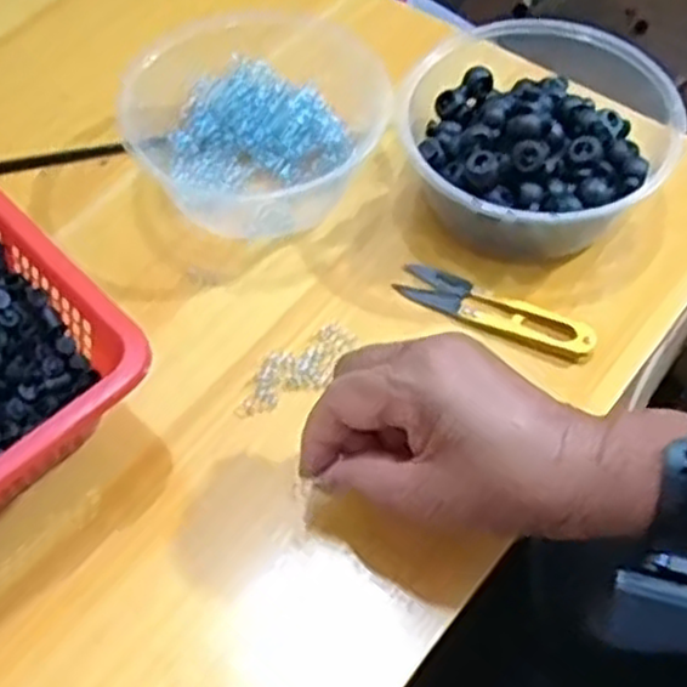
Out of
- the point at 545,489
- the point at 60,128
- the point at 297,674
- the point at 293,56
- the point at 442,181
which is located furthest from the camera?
the point at 60,128

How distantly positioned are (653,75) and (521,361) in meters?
0.18

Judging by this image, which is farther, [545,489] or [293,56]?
[293,56]

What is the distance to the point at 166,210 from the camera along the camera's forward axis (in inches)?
20.29

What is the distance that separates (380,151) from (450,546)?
25.8 cm

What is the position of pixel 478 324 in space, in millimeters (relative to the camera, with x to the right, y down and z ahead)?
(69, -9, 467)

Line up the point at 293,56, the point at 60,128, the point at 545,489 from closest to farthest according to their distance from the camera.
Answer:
the point at 545,489 → the point at 293,56 → the point at 60,128

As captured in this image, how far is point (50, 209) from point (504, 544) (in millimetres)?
324

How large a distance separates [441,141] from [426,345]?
17.6 cm

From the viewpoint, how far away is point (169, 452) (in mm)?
433

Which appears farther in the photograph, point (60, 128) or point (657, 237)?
point (60, 128)

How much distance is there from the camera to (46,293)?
41.7 cm

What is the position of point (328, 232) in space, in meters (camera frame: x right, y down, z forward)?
(-0.009, -0.061, 0.510)

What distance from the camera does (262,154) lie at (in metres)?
0.53

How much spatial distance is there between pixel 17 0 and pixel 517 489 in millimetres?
471

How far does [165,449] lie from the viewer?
1.421 ft

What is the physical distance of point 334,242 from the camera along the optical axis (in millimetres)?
506

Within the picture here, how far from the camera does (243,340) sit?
46.5 cm

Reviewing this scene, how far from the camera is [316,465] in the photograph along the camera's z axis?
386mm

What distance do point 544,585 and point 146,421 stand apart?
21.5cm

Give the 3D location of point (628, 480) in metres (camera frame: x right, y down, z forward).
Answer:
(0.104, 0.050, 0.333)

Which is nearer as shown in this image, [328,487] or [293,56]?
[328,487]

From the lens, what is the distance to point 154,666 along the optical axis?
14.73 inches
